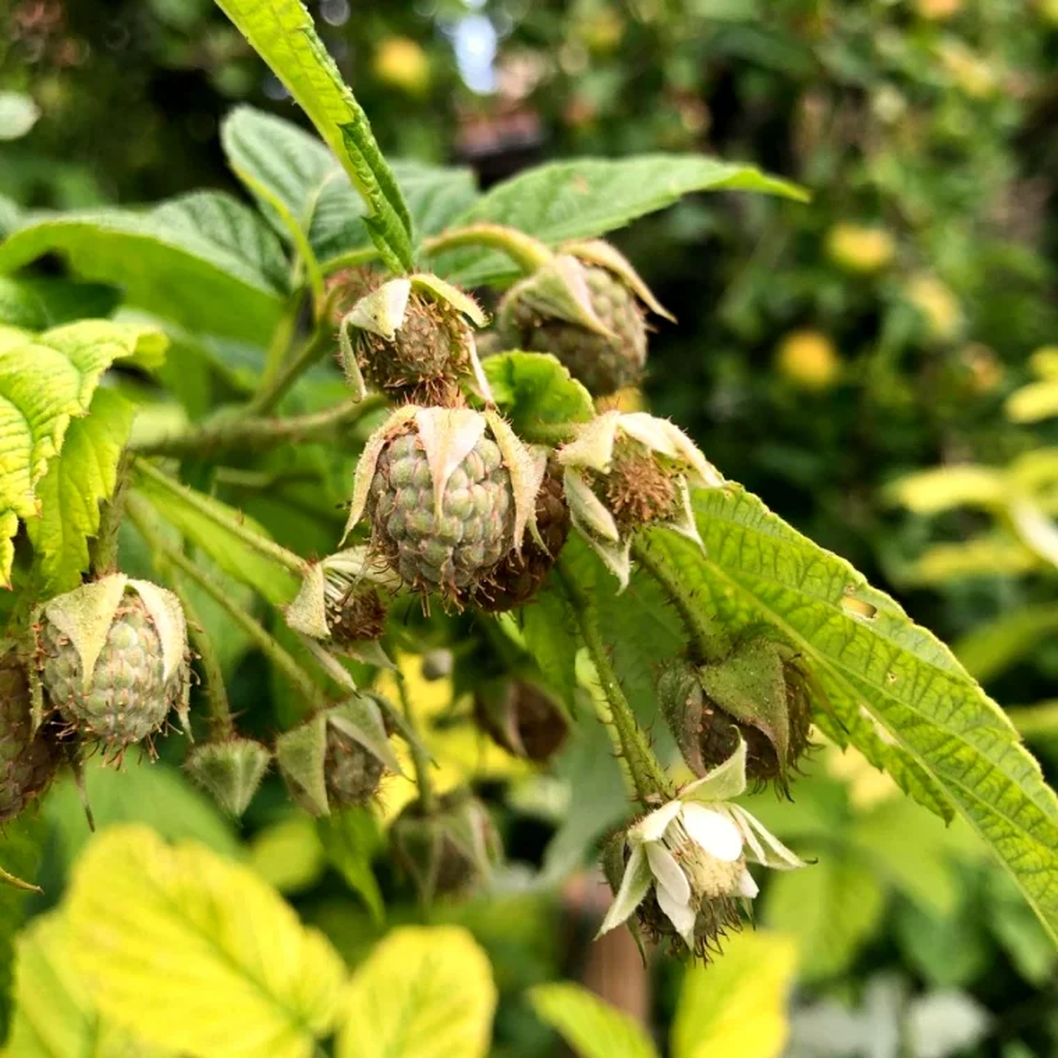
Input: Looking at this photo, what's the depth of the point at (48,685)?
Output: 6.0 inches.
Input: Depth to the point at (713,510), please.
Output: The camera is 6.4 inches from the point at (713,510).
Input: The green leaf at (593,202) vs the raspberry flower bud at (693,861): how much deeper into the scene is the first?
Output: 2.1 inches, approximately.
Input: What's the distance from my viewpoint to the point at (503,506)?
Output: Around 5.9 inches.
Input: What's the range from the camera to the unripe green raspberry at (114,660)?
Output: That's 6.0 inches.
